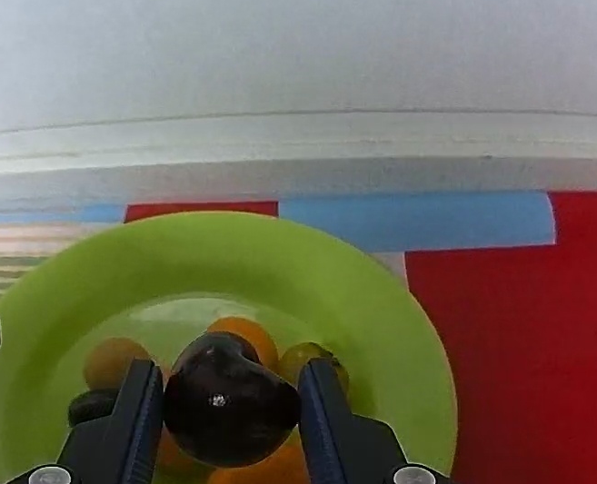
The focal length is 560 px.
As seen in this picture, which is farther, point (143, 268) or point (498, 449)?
point (143, 268)

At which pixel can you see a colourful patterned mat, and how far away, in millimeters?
[585,307], 262 millimeters

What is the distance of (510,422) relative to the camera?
0.222 metres

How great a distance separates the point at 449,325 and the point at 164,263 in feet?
0.475

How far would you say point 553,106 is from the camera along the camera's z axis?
29.0 centimetres

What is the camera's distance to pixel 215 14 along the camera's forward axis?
0.835 ft

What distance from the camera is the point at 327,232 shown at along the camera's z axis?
0.976ft

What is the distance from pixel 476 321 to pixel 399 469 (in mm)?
191

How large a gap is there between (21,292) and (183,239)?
8.8cm

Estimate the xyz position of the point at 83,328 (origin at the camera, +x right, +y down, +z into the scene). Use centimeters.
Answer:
(-10.3, 4.3, 25.5)

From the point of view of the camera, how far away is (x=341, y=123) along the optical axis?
0.296m

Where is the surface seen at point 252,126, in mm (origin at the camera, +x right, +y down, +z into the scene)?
(-24, -62, 297)

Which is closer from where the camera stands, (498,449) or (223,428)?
(223,428)

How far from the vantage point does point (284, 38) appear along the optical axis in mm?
265

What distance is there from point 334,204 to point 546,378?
144 mm

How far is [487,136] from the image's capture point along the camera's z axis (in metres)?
0.296

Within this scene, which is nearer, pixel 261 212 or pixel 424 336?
pixel 424 336

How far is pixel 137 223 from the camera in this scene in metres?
0.290
